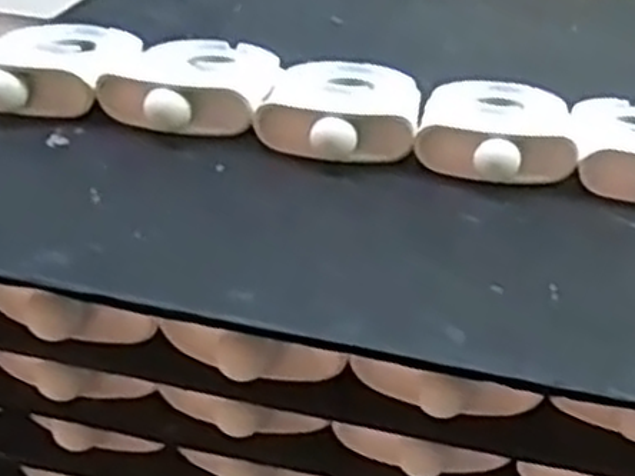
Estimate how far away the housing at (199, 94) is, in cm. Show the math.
Endpoints: (98, 79), (270, 91)
Real span ≈ 6.7 cm
Span in the image = √((270 − 98)² + (91 − 79)²) = 172 px
Focal length ≈ 960 px
Distance from the camera = focal length × real span / span in the image = 960 × 6.7 / 172 = 37.4 cm
